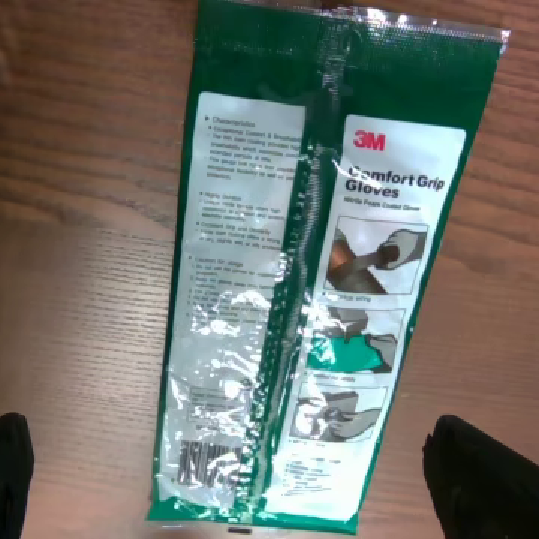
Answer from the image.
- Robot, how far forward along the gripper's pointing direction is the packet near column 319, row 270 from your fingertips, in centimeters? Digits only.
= 15.2
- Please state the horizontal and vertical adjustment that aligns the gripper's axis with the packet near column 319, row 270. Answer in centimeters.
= 5.0 to the right, then 3.7 down
